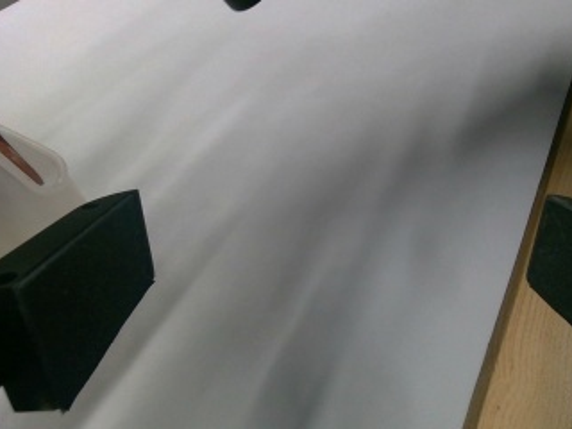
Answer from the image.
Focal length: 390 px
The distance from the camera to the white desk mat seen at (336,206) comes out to 18.3cm.
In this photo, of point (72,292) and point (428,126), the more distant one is point (428,126).
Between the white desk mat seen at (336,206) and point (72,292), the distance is 13.1cm.
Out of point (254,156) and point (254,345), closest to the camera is point (254,345).
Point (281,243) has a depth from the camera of 17.5cm.
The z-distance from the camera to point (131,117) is 25.6cm.
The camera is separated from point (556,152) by 18.7cm.
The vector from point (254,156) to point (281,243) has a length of 6.1cm.
